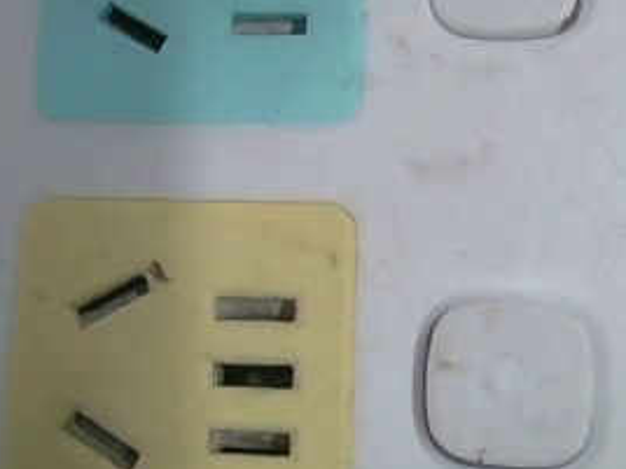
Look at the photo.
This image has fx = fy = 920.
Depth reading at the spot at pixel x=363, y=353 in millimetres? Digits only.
86
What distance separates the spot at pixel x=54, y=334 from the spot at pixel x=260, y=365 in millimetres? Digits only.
20
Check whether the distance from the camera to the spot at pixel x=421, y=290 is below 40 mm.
No.
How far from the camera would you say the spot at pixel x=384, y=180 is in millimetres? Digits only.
89
